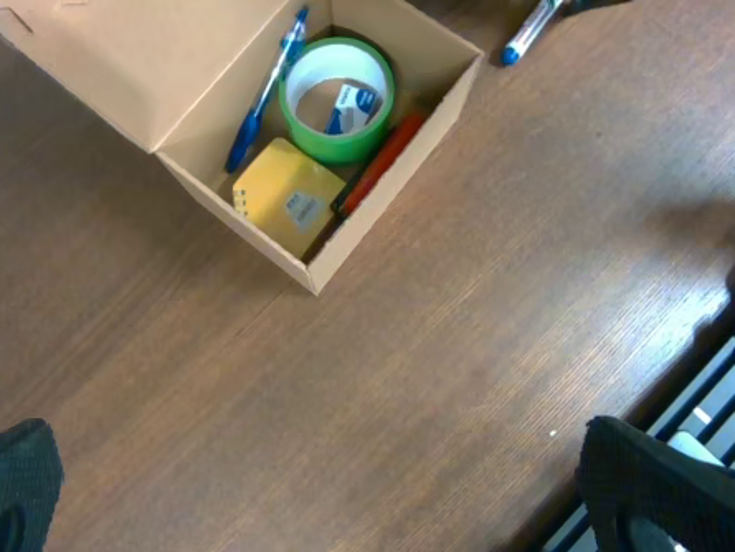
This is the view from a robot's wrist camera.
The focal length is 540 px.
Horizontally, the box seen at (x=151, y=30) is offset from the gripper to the left.
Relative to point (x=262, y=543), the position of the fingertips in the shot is higher.
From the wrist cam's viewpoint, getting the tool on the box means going up.
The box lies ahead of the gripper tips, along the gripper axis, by 33 cm.
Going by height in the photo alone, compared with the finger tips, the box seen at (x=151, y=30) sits higher.
